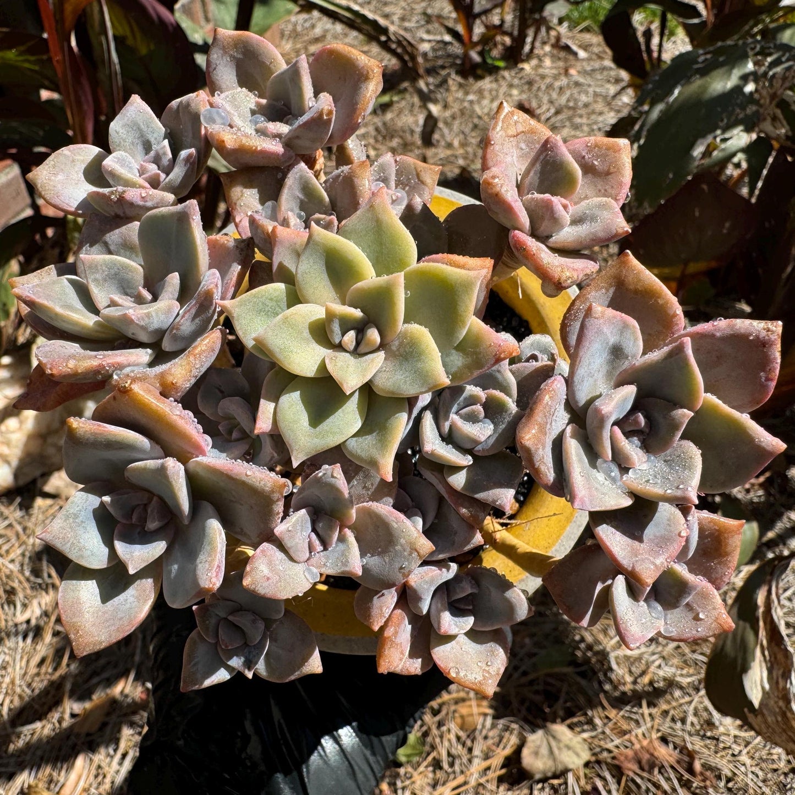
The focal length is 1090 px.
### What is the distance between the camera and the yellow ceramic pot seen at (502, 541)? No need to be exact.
460 mm

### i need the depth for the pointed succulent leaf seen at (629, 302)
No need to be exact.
357 mm

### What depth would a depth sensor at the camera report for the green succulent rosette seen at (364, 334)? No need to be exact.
350 mm

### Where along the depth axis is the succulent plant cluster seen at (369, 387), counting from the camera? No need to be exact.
358 mm

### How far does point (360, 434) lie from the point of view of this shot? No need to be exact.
350 mm

